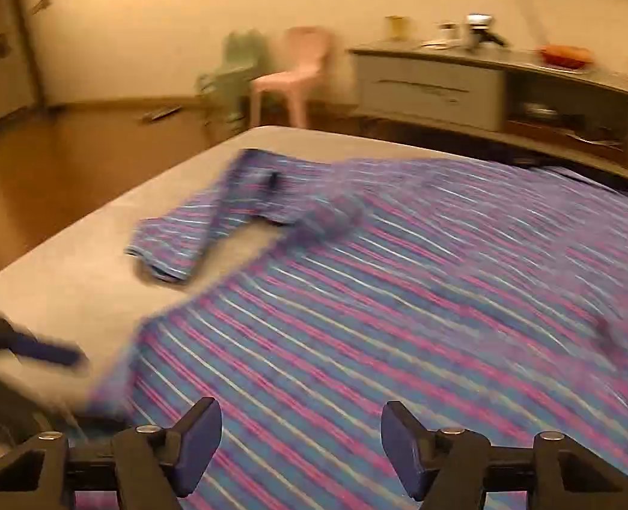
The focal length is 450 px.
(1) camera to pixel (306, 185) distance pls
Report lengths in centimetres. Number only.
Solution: 50.0
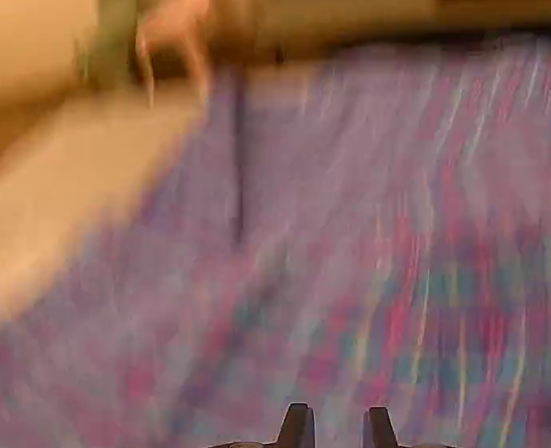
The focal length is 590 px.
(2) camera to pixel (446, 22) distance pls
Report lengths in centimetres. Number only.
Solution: 151.1
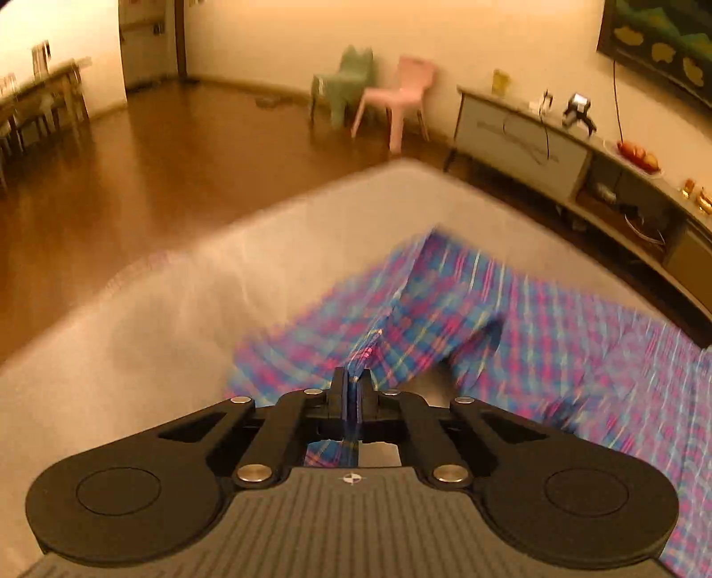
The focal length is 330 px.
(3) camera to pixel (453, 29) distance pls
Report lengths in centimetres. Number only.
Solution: 130.9
